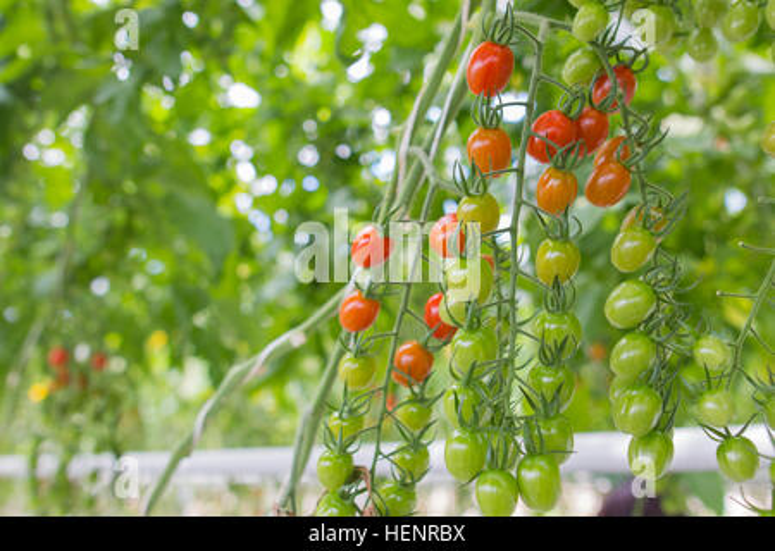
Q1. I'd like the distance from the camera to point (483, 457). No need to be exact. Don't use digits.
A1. Fifty-nine centimetres.

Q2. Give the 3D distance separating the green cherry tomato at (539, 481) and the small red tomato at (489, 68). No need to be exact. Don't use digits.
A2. Twenty-four centimetres.

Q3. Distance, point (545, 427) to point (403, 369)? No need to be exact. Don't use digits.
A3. Fourteen centimetres.

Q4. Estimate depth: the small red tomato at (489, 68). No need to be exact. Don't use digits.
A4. Sixty-four centimetres.

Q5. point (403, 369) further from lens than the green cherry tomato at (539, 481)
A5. Yes.

